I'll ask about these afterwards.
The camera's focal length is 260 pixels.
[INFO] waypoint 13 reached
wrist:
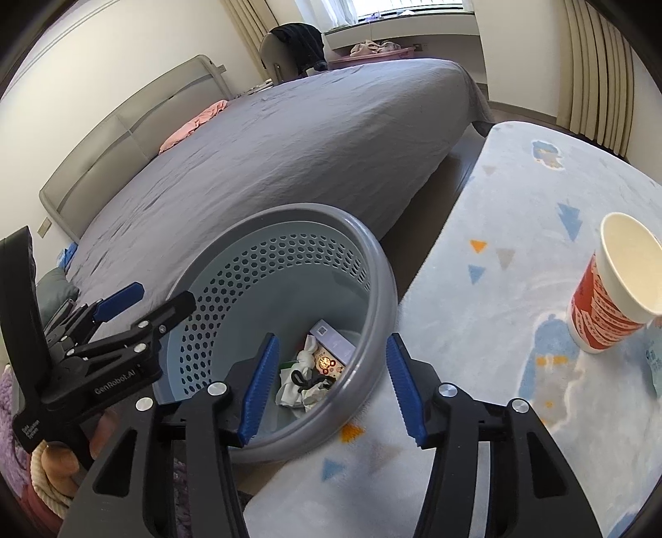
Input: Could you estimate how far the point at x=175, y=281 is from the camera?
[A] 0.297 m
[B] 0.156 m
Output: A
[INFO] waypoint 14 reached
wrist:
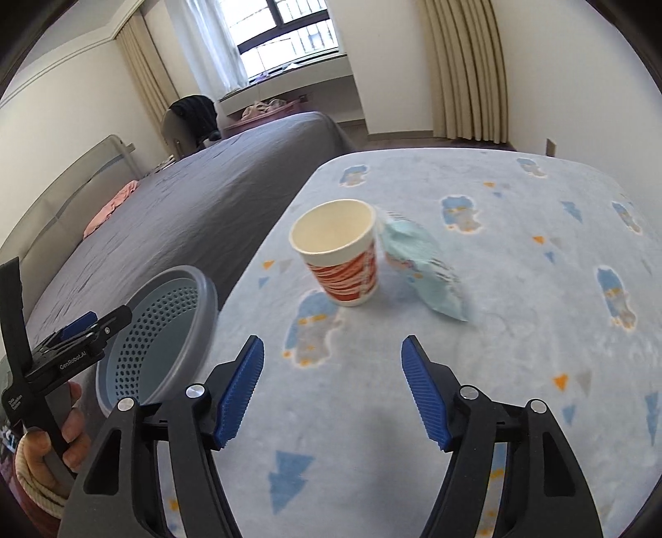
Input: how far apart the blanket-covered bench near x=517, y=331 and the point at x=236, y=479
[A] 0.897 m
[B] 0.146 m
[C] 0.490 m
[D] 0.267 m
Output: D
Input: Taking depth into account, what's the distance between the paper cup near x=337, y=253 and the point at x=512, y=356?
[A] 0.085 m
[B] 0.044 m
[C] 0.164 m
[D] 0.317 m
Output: C
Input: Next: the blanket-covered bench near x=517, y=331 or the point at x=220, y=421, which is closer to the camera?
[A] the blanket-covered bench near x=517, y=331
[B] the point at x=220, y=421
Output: B
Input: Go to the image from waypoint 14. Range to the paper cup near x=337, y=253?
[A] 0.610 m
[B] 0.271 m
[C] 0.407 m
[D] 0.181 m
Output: D
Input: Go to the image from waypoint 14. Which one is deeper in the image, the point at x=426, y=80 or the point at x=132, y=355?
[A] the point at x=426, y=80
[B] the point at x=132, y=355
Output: A
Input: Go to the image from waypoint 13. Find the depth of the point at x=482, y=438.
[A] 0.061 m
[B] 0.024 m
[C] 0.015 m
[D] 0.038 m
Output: A
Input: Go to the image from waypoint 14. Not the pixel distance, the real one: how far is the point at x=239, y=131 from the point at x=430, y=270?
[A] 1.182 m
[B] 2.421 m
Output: B
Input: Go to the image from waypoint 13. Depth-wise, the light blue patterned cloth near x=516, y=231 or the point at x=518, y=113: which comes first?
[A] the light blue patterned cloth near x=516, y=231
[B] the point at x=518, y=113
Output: A
